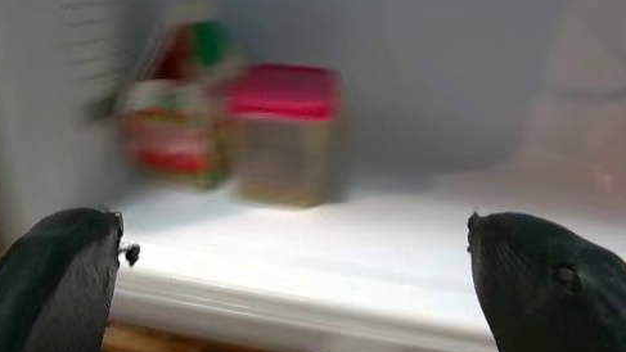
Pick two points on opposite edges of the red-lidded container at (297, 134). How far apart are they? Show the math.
Actual size: about 6.1 cm
Opposite edges: (233, 134), (338, 134)
Apparent size = 338 - 233 = 105 px
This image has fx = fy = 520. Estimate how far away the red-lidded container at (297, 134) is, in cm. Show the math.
Depth = focal length * actual size / apparent size = 520 * 6.1 / 105 = 30.2 cm
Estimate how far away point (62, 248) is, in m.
0.074
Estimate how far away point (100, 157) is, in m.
0.297
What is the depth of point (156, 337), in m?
0.274
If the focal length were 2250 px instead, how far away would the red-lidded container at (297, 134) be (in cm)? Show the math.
Depth = focal length * actual size / apparent size = 2250 * 6.1 / 105 = 130.7 cm
